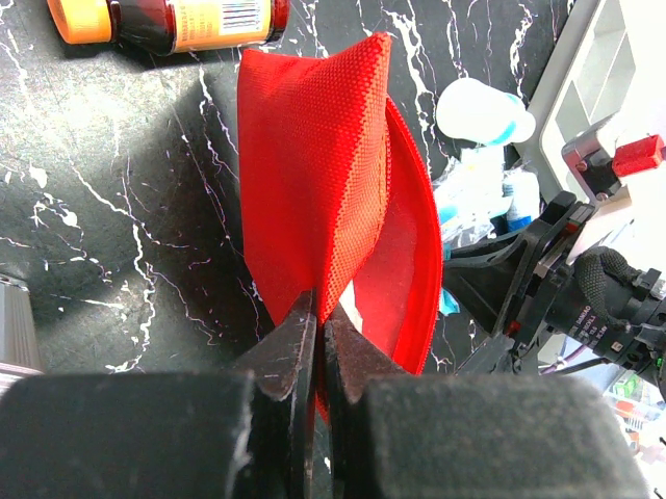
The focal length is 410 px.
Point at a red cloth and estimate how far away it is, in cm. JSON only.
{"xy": [338, 205], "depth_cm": 11.4}
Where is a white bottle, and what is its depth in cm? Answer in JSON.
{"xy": [489, 116], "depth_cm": 31.6}
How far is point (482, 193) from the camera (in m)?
0.370
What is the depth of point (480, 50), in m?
0.364
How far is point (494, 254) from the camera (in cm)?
29.6
